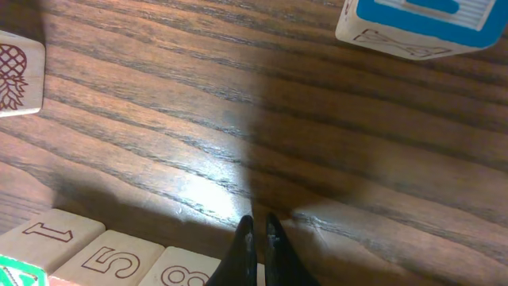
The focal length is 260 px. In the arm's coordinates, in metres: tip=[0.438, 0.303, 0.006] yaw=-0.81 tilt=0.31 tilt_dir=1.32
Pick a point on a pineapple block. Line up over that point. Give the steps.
Pineapple block: pixel (19, 71)
Going straight down, the gripper lands at: (255, 222)
Gap right in the picture ≈ -0.089 m
Gap up in the picture ≈ 0.060 m
Picture right, in the arm's axes = (cos(yaw), sin(yaw)) = (cos(-0.81), sin(-0.81)) = (0.689, -0.724)
Picture up, in the arm's axes = (-sin(yaw), cos(yaw)) = (0.724, 0.689)
Move = gap right · picture right + gap up · picture up = -0.089 · (0.689, -0.724) + 0.060 · (0.724, 0.689) = (-0.018, 0.106) m
New position = tip + move = (0.438, 0.303) + (-0.018, 0.106) = (0.420, 0.409) m
Length of the move = √((-0.018)² + 0.106²) = 0.108 m
Lined up before moving (within 0.02 m)? 0.108 ≥ 0.02, so no
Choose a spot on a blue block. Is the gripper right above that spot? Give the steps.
Blue block: pixel (420, 23)
Going straight down, the gripper lands at: (255, 222)
Gap right in the picture ≈ 0.040 m
Gap up in the picture ≈ 0.067 m
Picture right, in the arm's axes = (cos(yaw), sin(yaw)) = (cos(-0.81), sin(-0.81)) = (0.689, -0.724)
Picture up, in the arm's axes = (-sin(yaw), cos(yaw)) = (0.724, 0.689)
Move = gap right · picture right + gap up · picture up = 0.040 · (0.689, -0.724) + 0.067 · (0.724, 0.689) = (0.076, 0.017) m
New position = tip + move = (0.438, 0.303) + (0.076, 0.017) = (0.514, 0.320) m
Length of the move = √(0.076² + 0.017²) = 0.078 m
Lined up (within 0.02 m)? 0.078 ≥ 0.02, so no
